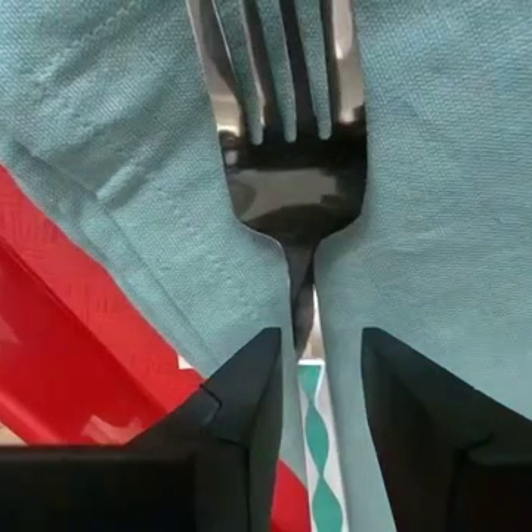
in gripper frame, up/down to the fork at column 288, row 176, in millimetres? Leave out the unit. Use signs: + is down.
-40
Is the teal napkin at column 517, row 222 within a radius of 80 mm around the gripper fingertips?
yes
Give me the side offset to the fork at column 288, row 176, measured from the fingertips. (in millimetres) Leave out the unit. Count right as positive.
-9
